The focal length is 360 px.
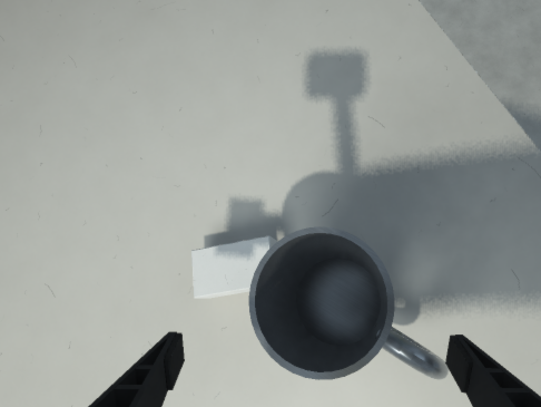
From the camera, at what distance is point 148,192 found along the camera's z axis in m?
0.331

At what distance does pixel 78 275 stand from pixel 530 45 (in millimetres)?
1258

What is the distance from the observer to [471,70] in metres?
0.282

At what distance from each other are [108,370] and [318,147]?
0.808ft

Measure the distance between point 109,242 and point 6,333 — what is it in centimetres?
11.7

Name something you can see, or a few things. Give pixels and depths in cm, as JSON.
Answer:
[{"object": "box", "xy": [227, 267], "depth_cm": 26.4}, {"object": "mug", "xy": [330, 307], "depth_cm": 26.0}]

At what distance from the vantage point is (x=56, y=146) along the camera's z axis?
1.224 feet

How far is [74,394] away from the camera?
299mm

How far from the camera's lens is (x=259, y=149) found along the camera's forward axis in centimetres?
31.3

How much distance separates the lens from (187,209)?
1.037 ft

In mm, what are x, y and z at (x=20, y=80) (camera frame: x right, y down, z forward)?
(-275, -136, 412)

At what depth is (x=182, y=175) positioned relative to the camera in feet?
1.071

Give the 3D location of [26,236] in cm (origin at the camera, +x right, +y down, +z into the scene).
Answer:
(-22.7, 3.0, 35.2)

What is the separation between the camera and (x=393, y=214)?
0.269 m
